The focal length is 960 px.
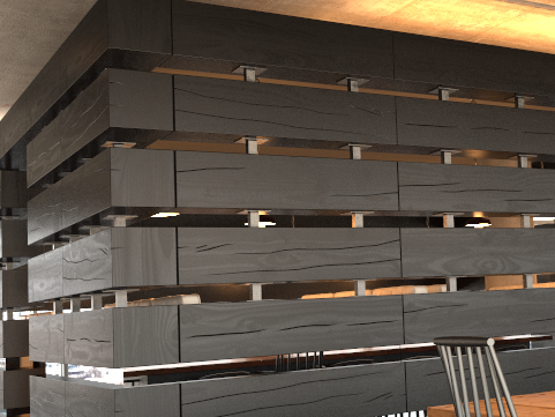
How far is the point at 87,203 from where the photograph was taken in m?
5.66

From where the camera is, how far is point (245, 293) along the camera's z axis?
11394 millimetres

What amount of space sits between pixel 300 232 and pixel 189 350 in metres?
0.82

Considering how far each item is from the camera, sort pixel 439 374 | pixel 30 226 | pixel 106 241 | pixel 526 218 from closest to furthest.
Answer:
pixel 106 241, pixel 439 374, pixel 526 218, pixel 30 226

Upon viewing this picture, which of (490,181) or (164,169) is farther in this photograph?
(490,181)

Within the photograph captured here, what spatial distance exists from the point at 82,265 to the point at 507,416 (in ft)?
11.3

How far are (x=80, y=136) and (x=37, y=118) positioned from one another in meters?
1.35

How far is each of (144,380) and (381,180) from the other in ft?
5.30

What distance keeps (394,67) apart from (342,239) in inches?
42.1

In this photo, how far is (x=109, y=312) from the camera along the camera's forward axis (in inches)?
204

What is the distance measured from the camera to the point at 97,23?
17.9 ft

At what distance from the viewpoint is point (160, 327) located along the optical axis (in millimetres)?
5168

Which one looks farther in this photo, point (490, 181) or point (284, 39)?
point (490, 181)

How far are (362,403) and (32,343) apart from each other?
2628 millimetres

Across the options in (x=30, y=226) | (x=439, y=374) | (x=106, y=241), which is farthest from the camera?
(x=30, y=226)

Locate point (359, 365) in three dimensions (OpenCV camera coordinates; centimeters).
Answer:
(44, 88, 553)

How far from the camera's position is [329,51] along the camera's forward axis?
563cm

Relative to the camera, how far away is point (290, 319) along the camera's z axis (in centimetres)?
538

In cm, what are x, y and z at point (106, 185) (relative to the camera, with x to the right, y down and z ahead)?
(-77, -11, 524)

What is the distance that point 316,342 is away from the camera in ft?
17.8

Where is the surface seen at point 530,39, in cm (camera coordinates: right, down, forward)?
(183, -129, 715)

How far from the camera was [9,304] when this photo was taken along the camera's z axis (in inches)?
336

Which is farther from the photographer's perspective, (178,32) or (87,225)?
(87,225)
